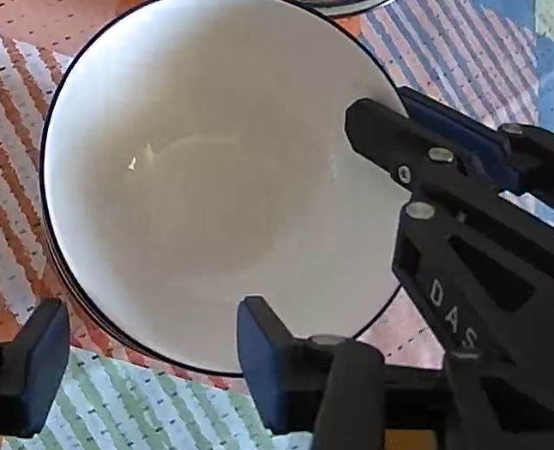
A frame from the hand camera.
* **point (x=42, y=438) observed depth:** 24.7 centimetres
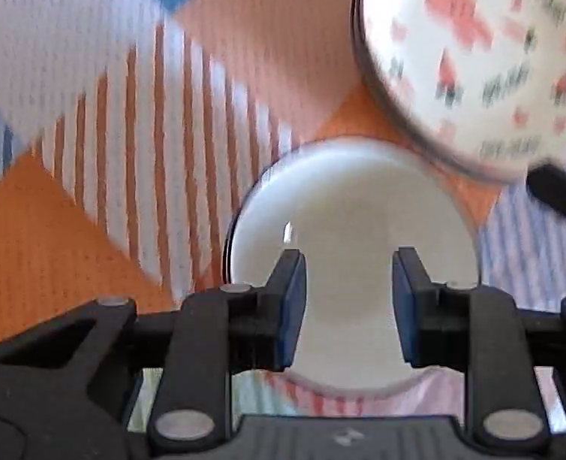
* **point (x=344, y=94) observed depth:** 35.7 centimetres
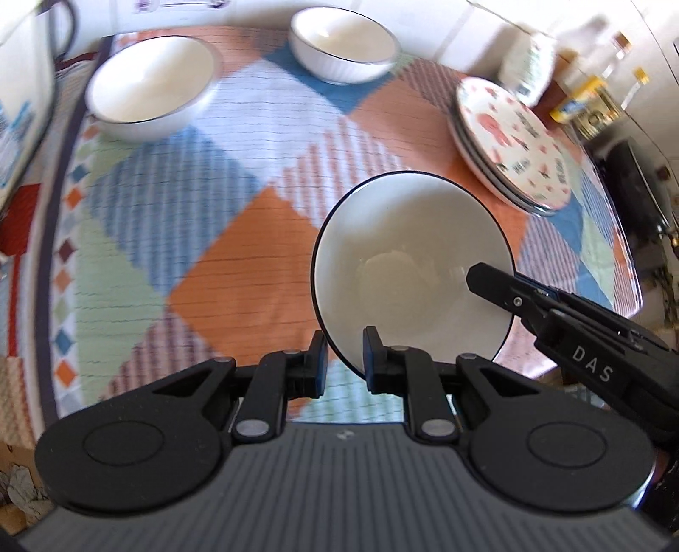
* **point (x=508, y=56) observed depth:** 36.5 centimetres
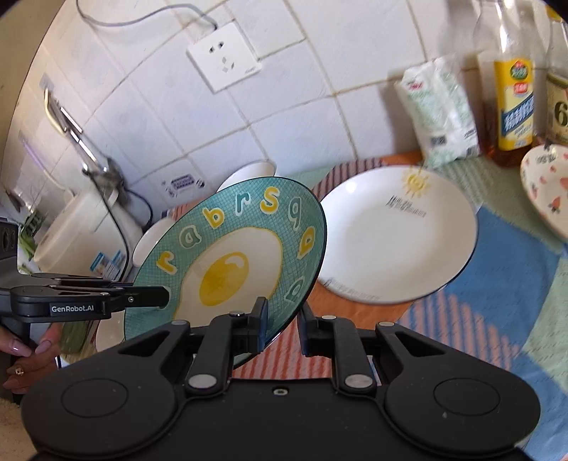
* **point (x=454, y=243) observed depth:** 22.5 centimetres
